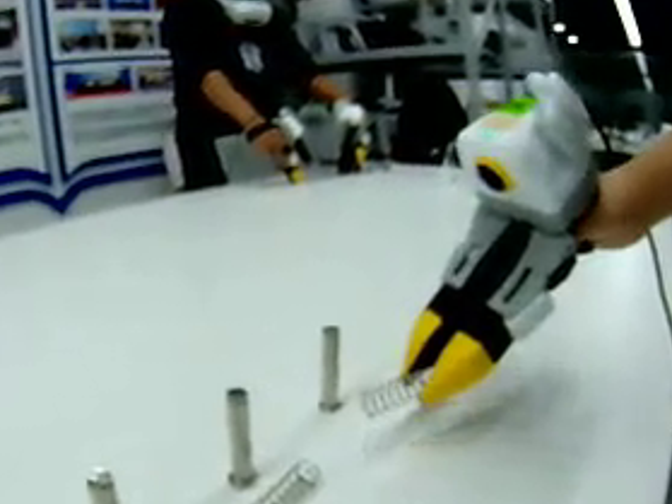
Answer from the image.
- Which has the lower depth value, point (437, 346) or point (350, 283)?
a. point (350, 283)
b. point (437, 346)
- b.
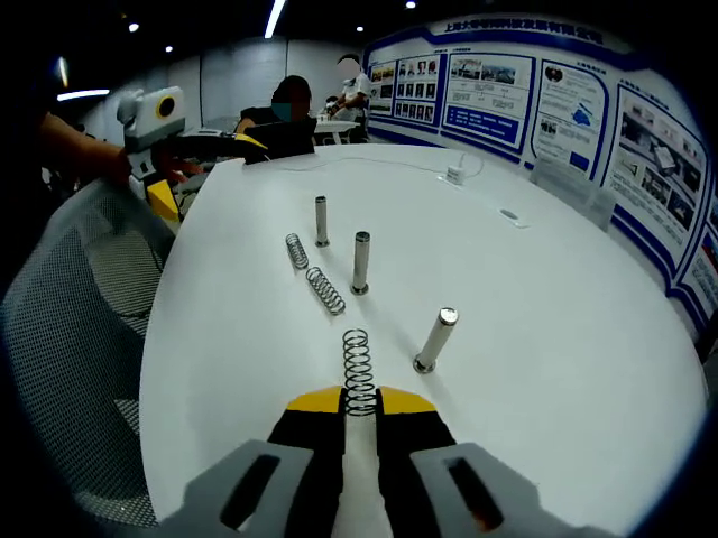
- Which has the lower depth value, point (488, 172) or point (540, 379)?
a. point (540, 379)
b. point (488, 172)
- a.
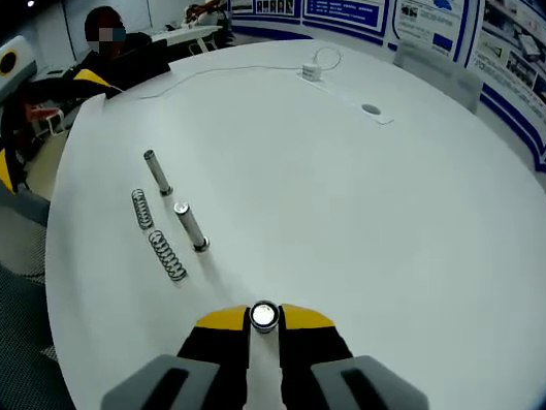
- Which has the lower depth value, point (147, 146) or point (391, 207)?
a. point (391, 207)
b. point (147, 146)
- a.
